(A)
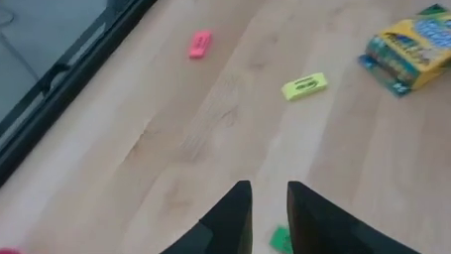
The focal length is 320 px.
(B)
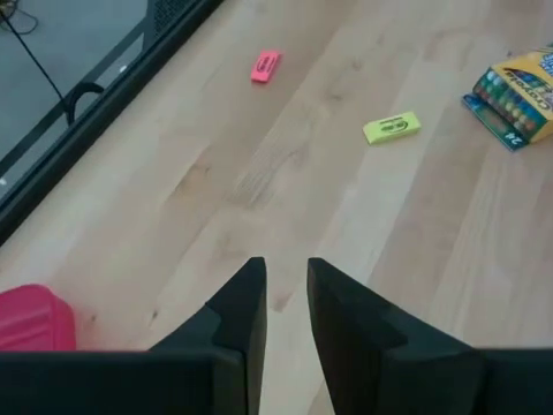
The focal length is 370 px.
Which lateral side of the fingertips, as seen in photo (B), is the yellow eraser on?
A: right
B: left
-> A
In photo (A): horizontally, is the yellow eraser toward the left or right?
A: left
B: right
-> B
